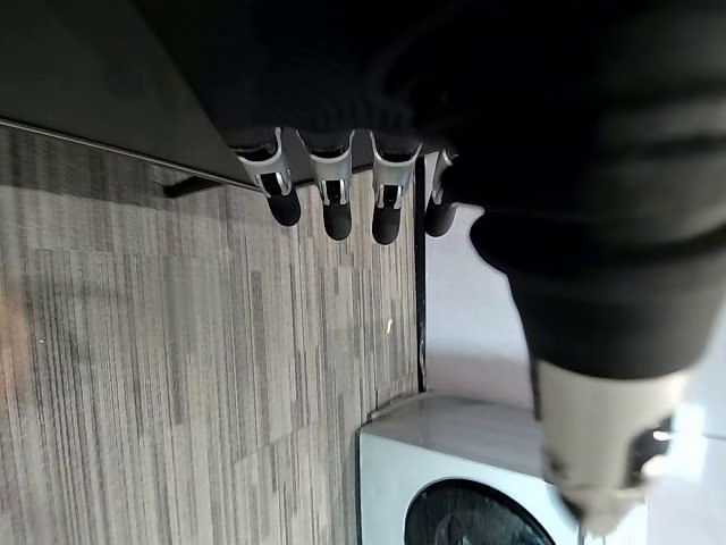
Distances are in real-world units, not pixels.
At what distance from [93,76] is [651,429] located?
398 mm

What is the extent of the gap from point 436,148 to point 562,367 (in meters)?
0.070

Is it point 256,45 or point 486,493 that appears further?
point 486,493

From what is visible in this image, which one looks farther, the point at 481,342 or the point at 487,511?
the point at 481,342

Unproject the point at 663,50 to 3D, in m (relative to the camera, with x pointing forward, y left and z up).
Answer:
(0.037, -0.030, 0.025)

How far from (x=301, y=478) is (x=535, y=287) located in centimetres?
105.2

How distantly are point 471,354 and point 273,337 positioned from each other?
34.20 inches

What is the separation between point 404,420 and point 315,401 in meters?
0.364

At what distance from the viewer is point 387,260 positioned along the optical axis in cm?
137.1

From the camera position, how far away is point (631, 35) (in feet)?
0.120

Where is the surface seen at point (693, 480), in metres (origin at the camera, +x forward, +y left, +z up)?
(1.089, -0.991, -0.576)

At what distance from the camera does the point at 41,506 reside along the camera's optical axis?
51.9 centimetres

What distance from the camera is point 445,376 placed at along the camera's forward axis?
150.9 centimetres

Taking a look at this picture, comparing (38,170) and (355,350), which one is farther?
(355,350)

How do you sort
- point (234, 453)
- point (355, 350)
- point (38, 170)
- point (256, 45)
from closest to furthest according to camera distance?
1. point (256, 45)
2. point (38, 170)
3. point (234, 453)
4. point (355, 350)

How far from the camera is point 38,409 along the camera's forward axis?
523 millimetres

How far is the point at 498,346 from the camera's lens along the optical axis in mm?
1395

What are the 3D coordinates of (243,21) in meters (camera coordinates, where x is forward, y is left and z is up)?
(0.046, 0.017, 0.035)

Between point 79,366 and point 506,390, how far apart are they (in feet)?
4.275

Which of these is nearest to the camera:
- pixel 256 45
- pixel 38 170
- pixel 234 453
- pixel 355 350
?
pixel 256 45

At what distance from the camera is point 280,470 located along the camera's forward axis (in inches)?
35.68

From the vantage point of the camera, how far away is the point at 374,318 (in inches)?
50.75

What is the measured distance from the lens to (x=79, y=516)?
55.9 centimetres
